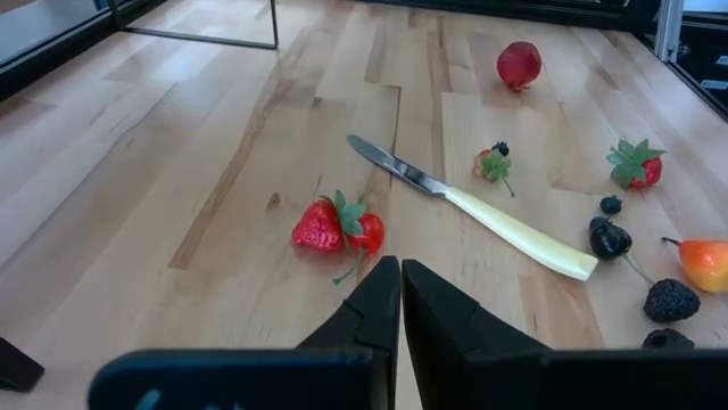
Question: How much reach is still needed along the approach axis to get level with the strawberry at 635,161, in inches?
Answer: About 7.8 in.

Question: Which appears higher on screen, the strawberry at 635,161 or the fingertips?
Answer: The strawberry at 635,161.

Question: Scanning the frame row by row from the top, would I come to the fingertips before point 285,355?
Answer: Yes.

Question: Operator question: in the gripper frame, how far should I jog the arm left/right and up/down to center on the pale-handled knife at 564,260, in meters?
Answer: Right: 0.116 m and down: 0.056 m.

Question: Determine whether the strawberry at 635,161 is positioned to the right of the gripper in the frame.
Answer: Yes.

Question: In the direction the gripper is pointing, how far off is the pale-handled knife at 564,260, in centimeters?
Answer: About 11.3 cm.

